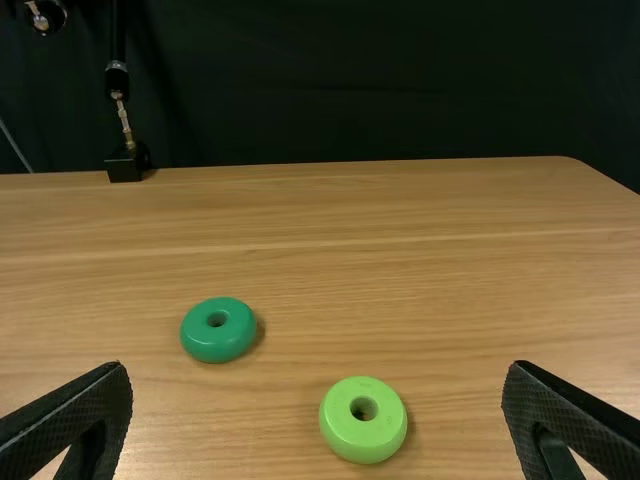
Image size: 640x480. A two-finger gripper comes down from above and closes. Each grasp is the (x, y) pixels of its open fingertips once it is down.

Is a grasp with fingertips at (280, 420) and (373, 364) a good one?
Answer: No

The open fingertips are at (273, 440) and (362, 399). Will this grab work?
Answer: No

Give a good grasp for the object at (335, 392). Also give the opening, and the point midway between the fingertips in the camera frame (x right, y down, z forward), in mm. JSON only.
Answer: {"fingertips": [[303, 417], [422, 437]], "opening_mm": 74, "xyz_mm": [30, 115, 240]}

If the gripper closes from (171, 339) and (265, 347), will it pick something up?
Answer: Yes

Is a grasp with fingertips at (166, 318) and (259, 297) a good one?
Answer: No

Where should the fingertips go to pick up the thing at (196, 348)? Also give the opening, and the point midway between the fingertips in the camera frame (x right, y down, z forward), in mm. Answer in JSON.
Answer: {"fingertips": [[167, 348], [269, 323]], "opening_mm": 79, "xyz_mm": [-74, 74, 306]}

